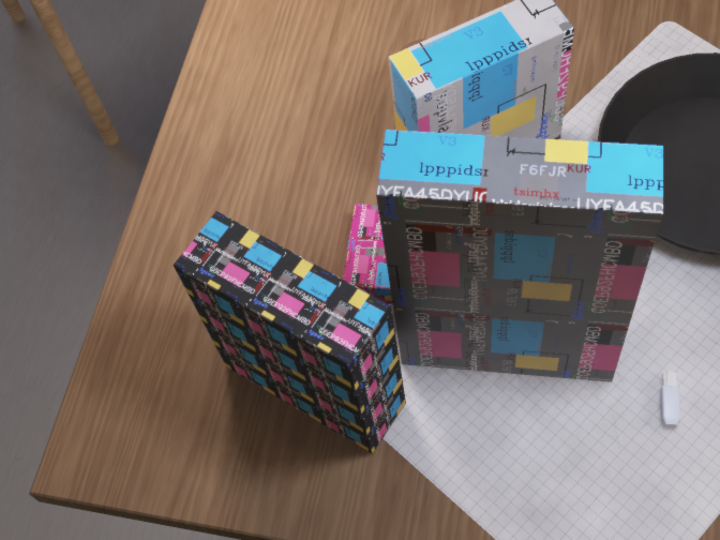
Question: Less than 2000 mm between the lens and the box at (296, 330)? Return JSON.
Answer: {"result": true}

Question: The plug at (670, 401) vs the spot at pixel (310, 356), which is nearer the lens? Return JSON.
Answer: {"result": "spot at pixel (310, 356)"}

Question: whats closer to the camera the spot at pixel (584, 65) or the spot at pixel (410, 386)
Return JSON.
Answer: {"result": "spot at pixel (410, 386)"}

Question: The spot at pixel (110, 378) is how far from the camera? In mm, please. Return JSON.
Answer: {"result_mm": 1049}

